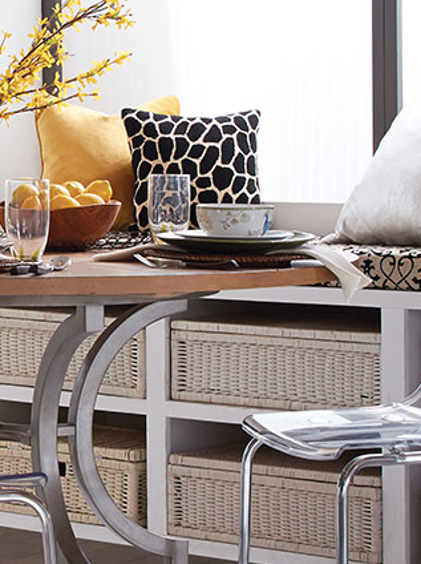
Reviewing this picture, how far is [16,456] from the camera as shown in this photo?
3.98 metres

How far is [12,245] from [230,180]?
175cm

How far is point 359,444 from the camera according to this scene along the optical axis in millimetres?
2534

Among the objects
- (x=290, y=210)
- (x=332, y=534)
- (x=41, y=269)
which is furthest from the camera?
(x=290, y=210)

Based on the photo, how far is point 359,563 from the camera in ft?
11.1

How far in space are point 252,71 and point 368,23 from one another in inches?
15.4

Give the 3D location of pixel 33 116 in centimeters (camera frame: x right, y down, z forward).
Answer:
(-55, -51, 471)

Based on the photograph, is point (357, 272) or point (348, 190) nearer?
point (357, 272)

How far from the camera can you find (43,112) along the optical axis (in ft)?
14.0

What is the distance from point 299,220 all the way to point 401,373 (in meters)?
1.01

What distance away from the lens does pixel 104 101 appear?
4.73 metres

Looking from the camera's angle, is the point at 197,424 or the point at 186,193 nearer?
the point at 186,193

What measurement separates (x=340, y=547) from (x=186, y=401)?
3.85 feet

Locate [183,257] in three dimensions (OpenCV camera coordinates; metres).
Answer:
(-0.04, -0.04, 2.46)

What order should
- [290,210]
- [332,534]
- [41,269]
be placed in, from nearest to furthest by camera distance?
[41,269]
[332,534]
[290,210]

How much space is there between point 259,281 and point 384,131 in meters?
1.94

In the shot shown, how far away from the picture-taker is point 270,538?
11.6 feet

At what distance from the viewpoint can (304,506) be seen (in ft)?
11.4

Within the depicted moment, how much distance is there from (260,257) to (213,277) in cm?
17

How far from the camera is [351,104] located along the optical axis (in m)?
4.31

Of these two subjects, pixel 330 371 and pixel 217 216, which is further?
pixel 330 371

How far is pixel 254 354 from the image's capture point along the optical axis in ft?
11.7

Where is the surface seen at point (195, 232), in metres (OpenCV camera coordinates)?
(-0.03, -0.09, 2.61)
